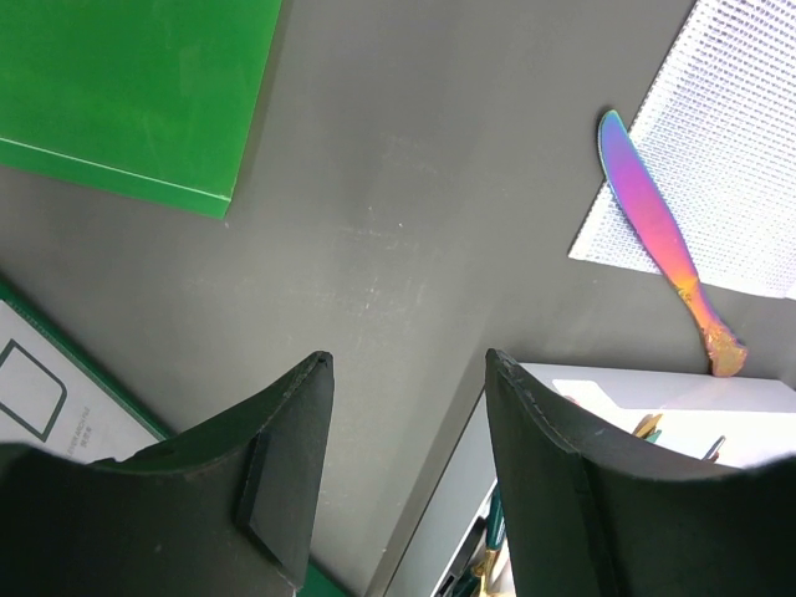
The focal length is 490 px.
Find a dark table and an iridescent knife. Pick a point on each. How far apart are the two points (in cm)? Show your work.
Dark table: at (373, 224), depth ≈ 19.0 cm
Iridescent knife: at (656, 229), depth ≈ 23.3 cm
Difference in the image plane ≈ 13.4 cm
Depth difference = 23.3 − 19.0 = 4.3 cm
Straight-line distance = √(difference in the image plane² + depth difference²) = √(13.4² + 4.3²) = 14.1 cm
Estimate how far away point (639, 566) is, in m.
0.06
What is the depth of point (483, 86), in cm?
17.5
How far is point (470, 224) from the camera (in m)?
0.20
